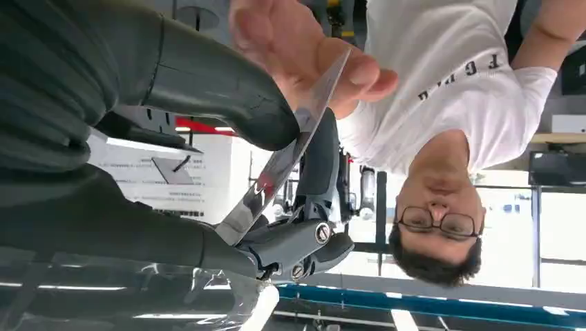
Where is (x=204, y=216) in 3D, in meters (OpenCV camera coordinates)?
(-1.526, 0.833, 5.102)

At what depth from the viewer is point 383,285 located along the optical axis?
184.34 inches

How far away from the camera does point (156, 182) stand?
5.117 m

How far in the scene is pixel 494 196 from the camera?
4.500 metres

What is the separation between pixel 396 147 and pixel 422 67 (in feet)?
0.657

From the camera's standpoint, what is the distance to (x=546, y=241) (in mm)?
4186

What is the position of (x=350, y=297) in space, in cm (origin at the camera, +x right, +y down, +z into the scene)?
(68.2, 157.6, 360.1)

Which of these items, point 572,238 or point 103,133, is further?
point 572,238

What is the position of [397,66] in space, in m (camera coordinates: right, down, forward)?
(0.255, -0.249, 0.733)

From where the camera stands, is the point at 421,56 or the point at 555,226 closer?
the point at 421,56

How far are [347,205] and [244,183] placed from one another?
417.2 centimetres

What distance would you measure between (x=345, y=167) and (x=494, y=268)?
3896 millimetres

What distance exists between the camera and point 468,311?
10.925ft

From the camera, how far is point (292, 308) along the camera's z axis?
3.892m

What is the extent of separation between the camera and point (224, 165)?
202.49 inches

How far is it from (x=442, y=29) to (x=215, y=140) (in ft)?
15.481

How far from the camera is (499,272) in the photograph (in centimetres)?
433.9

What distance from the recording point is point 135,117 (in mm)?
937

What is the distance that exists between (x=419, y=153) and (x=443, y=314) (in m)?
3.436

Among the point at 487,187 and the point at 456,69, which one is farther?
the point at 487,187

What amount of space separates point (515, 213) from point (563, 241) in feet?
2.117
